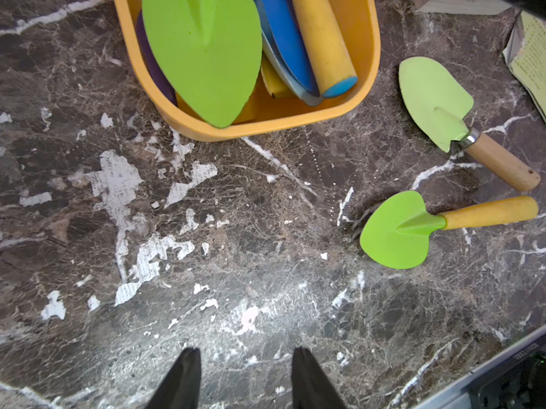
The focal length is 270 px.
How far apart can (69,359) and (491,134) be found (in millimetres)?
471

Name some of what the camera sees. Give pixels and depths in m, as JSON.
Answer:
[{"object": "yellow handle", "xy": [492, 213], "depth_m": 0.304}, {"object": "wooden handle", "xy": [505, 163], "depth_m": 0.314}]

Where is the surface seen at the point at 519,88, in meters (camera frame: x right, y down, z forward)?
(0.304, -0.136, 0.370)

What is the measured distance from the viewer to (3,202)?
0.509 ft

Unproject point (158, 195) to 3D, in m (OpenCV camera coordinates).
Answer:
(-0.086, -0.006, 0.194)

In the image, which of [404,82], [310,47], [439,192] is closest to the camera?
[310,47]

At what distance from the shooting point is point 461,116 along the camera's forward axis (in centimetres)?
31.7

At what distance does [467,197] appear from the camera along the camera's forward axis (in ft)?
1.086

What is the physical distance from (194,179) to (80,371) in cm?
14.9

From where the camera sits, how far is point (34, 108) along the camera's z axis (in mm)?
163

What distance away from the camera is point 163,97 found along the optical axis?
137 mm

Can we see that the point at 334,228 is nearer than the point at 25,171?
No

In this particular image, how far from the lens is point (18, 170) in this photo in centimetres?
15.9

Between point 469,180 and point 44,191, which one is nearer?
point 44,191

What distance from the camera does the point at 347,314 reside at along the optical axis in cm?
26.1

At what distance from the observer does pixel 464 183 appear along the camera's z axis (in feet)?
1.081

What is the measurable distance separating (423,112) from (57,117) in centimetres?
32.4

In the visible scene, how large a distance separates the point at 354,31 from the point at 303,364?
201mm
